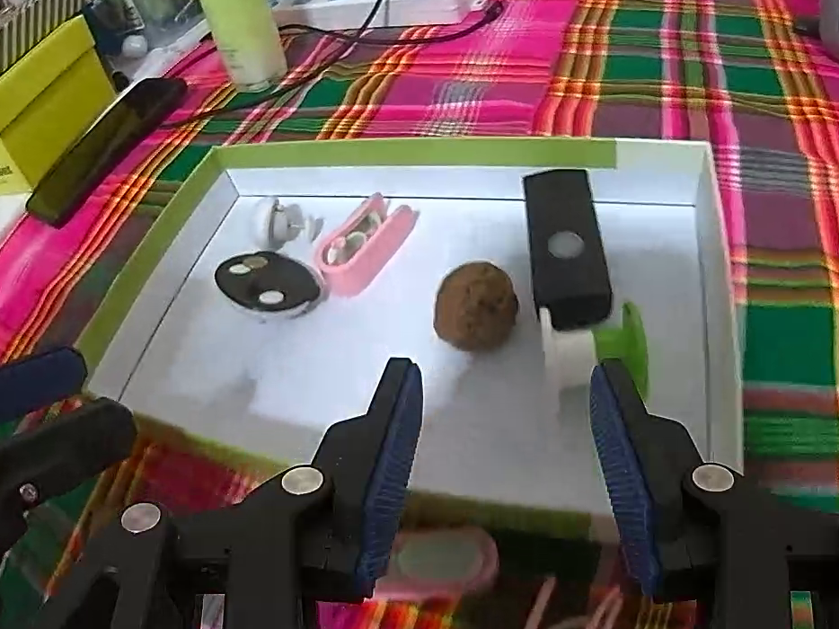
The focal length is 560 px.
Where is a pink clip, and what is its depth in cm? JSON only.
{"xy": [357, 251], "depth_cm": 21.7}
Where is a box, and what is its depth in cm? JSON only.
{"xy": [38, 109], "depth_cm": 34.7}
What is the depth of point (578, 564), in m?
0.14
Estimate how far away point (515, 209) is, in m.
0.24
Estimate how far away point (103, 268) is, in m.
0.27
